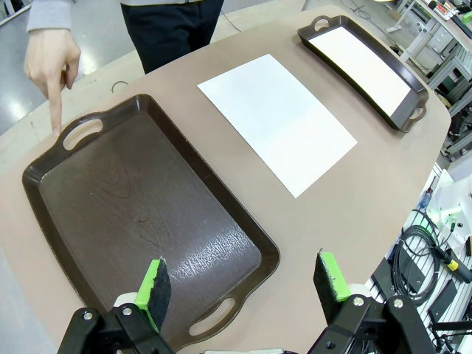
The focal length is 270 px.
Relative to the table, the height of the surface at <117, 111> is 0.02m.
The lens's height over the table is 0.42m.
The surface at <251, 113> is 0.00m above the table.
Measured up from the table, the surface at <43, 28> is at 0.21m.
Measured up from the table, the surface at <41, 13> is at 0.22m.
